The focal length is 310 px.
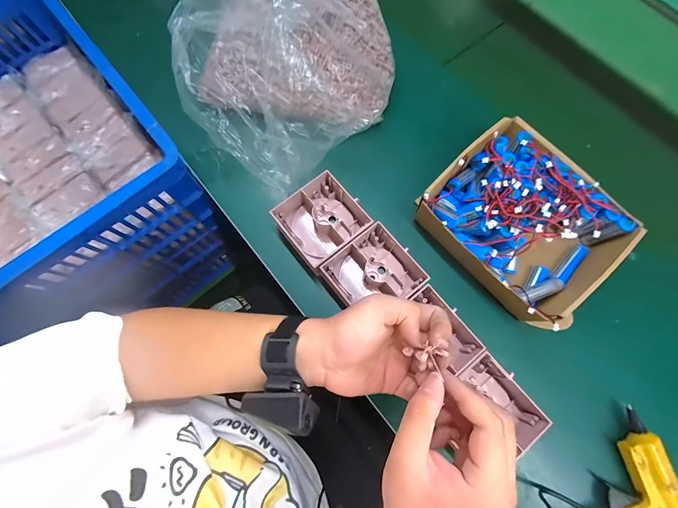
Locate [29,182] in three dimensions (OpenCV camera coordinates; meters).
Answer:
(-0.523, -0.122, 0.525)

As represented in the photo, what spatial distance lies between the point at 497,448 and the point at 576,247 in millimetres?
329

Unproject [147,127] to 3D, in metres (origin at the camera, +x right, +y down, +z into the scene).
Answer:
(-0.256, -0.170, 0.415)

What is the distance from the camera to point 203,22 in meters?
0.42

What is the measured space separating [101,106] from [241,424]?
1.905ft

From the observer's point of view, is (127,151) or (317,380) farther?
(127,151)

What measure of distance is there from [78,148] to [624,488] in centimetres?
91.4

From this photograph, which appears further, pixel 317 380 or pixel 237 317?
pixel 237 317

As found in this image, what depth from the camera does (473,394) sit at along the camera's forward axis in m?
0.25

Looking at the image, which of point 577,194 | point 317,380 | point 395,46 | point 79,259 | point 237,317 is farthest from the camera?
point 395,46

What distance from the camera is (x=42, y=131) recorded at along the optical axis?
0.54 m

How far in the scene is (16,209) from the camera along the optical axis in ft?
1.68

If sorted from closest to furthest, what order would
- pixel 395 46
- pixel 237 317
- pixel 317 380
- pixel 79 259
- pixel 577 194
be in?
pixel 317 380 → pixel 237 317 → pixel 577 194 → pixel 79 259 → pixel 395 46

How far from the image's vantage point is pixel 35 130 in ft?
1.78

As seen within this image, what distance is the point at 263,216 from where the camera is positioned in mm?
486

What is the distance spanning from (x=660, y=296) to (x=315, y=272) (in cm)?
47.2

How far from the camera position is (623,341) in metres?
0.41

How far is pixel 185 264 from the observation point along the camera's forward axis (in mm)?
639

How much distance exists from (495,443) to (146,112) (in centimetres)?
53.4

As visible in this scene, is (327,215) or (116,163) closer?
(327,215)

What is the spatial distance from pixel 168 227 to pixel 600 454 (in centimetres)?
68.5

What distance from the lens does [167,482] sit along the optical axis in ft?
0.82

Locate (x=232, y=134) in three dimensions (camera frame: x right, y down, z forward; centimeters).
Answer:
(-15.5, -17.4, 45.0)
